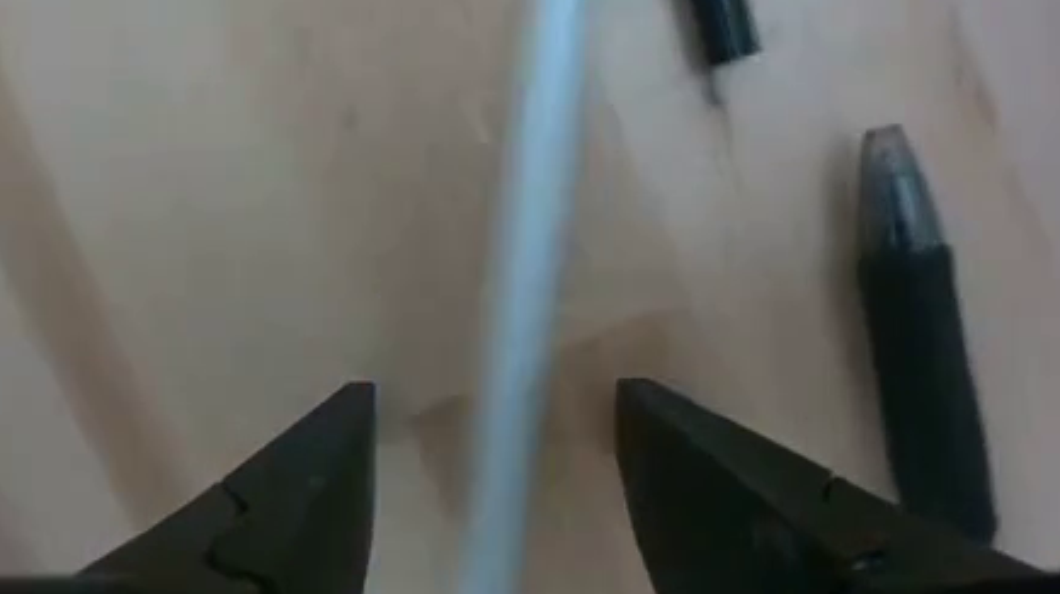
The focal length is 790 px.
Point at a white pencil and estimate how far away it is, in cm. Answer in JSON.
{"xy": [527, 248], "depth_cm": 10.8}
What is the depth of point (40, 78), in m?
0.107
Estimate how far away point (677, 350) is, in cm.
10.8
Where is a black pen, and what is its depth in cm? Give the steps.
Position in the image: (925, 357)
Edges: (870, 347), (963, 330)
Size in pixels = sqrt((963 - 870)**2 + (347 - 330)**2) = 95 px
True size ~ 1.1 cm
Distance from the camera = focal length * true size / size in pixels = 790 * 1.1 / 95 = 9.1 cm
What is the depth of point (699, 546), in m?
0.082
